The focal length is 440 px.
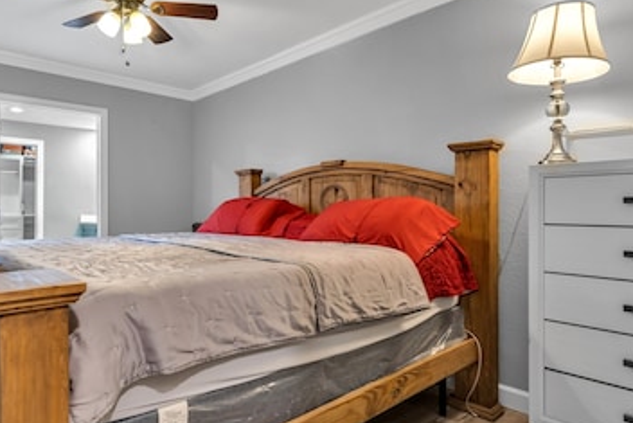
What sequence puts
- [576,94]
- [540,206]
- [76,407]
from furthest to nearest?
[576,94]
[540,206]
[76,407]

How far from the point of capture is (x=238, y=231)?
10.2 ft

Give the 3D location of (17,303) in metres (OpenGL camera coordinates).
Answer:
(-0.57, -0.17, -0.77)

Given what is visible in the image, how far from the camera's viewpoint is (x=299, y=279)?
148 centimetres

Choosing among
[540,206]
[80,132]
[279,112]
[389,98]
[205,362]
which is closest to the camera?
[205,362]

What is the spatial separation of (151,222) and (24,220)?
10.3 ft

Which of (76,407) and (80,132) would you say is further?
(80,132)

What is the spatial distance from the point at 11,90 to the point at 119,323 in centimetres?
355

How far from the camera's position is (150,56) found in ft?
11.9

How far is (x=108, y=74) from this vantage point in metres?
4.02

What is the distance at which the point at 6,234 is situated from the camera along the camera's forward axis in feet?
19.9

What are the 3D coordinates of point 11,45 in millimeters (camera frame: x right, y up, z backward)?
(-2481, 1339, -3278)

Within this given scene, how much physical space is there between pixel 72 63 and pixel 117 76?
437 mm

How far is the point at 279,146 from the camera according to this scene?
3.81 m

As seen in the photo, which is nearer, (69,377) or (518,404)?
(69,377)

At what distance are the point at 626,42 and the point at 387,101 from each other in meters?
1.26

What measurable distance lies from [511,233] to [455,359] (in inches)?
28.7

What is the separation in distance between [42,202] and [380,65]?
18.4ft

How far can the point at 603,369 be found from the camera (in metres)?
1.77

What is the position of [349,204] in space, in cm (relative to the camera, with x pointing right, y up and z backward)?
(17, 4, -264)

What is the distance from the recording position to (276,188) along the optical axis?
12.1ft

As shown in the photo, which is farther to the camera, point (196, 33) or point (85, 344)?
point (196, 33)

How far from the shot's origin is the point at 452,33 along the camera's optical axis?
2.73m
